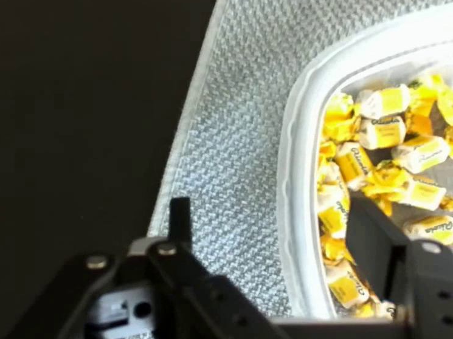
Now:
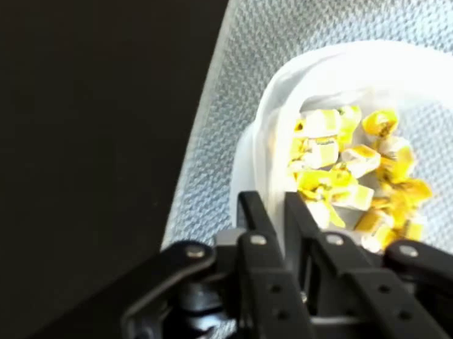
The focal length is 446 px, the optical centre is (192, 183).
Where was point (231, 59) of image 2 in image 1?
[215, 75]
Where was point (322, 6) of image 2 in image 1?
[323, 13]
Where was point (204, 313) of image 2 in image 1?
on the gripper
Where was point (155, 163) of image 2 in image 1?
[126, 197]
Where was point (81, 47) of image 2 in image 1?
[42, 60]
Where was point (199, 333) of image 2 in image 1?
on the gripper
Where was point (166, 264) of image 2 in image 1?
on the gripper
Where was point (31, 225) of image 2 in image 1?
out of view
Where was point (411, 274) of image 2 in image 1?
on the gripper
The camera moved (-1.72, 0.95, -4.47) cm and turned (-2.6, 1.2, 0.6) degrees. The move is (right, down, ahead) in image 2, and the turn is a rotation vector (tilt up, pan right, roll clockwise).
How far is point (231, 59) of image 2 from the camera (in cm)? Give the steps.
Match in image 1: (215, 75)
Lens distortion: small
With the camera's turn undone = (215, 75) rotated by (2.6, -1.2, -0.6) degrees = (205, 53)
Parallax in x = 205 - 231 = -26 px
Pixels from centre = 205 - 192 = 13 px
Depth = (focal length × move right - pixels from centre × move ahead) / parallax = (446 × (-1.72) - 13 × (-4.47)) / (-26) = (-767.12 - (-58.11)) / (-26) = -709.01 / (-26) = 27.3 cm
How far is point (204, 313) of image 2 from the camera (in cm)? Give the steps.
Match in image 1: it moves with the camera, so can't triangulate
Depth ≈ 12.2 cm
